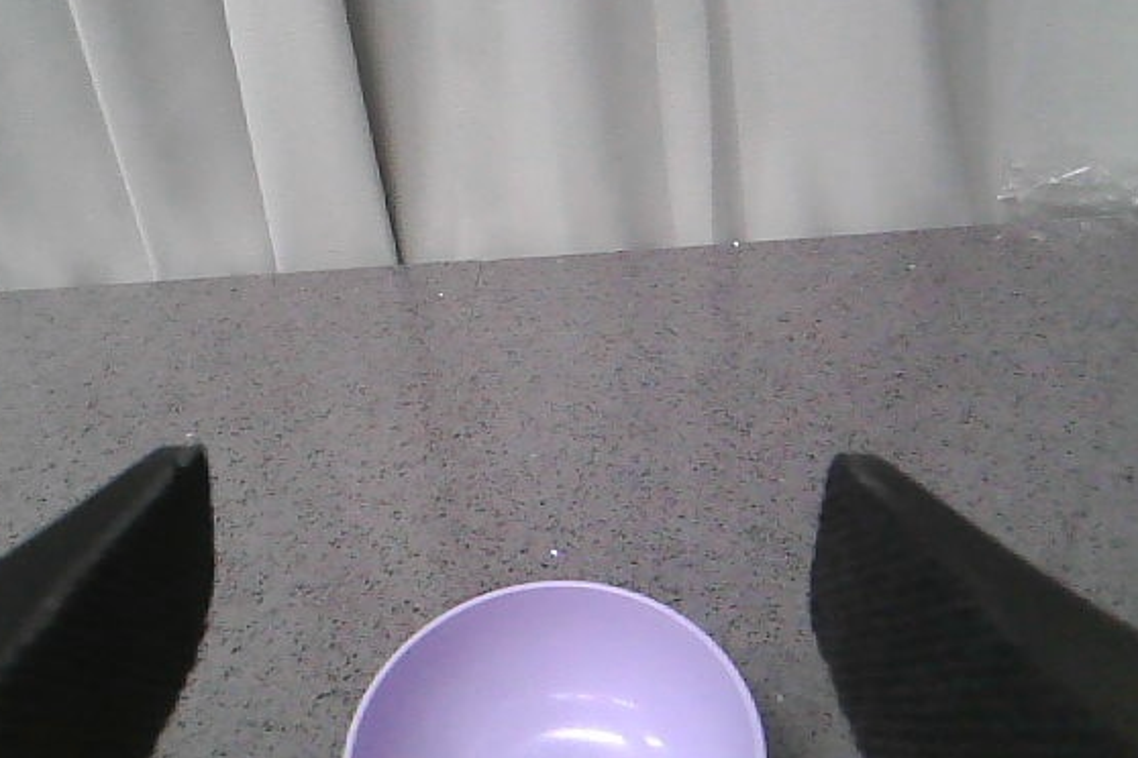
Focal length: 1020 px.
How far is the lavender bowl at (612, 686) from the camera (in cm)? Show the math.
Real size ~ 12.6 cm
Opposite edges: (370, 686), (745, 686)
Size in pixels = 745 - 370 = 375 px
Depth = focal length * real size / size in pixels = 1020 * 12.6 / 375 = 34.3 cm
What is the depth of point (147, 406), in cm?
63.4
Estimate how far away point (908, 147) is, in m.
0.71
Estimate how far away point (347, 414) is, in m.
0.60
